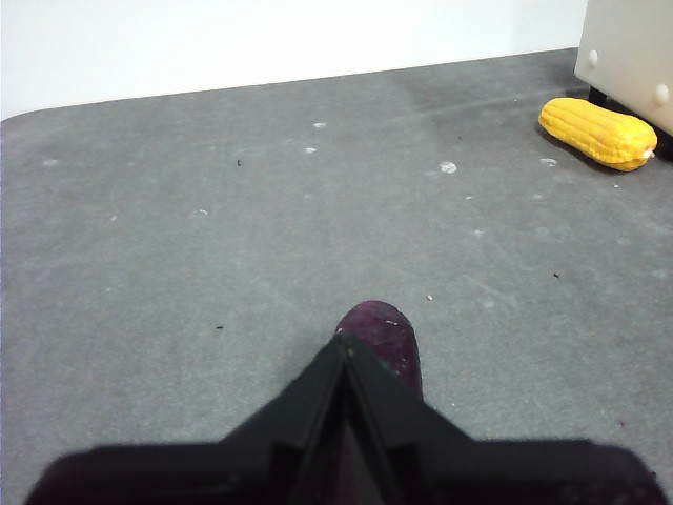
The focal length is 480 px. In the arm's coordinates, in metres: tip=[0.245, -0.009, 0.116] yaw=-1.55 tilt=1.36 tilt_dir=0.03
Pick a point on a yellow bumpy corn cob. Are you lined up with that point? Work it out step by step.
Yellow bumpy corn cob: pixel (596, 130)
Where the gripper would land if lowered straight down: below the picture
Error right in the picture ≈ 0.216 m
Error up in the picture ≈ 0.321 m
Picture right, in the arm's axes = (cos(yaw), sin(yaw)) = (cos(-1.55), sin(-1.55)) = (0.021, -1.000)
Picture up, in the arm's axes = (-sin(yaw), cos(yaw)) = (1.000, 0.021)
Move = error right × picture right + error up × picture up = 0.216 × (0.021, -1.000) + 0.321 × (1.000, 0.021) = (0.326, -0.209) m
Goal = tip + move = (0.245, -0.009) + (0.326, -0.209) = (0.571, -0.218) m
Distance to move = √(0.326² + (-0.209)²) = 0.387 m
Lined up (within 0.02 m)? 0.387 ≥ 0.02, so no
